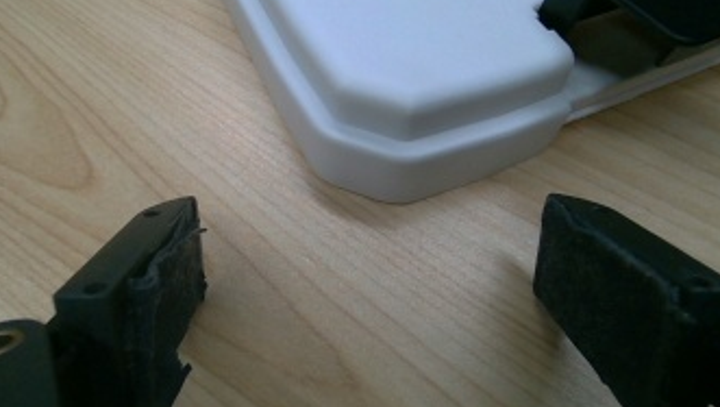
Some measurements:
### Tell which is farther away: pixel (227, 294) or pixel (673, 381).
Pixel (227, 294).

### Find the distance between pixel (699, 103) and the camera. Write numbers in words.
Fourteen centimetres.

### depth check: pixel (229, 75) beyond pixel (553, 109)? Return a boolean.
True

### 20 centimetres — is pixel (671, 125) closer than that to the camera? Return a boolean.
True

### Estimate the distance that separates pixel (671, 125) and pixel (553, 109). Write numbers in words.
Five centimetres.

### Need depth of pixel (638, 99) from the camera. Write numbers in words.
Fourteen centimetres.

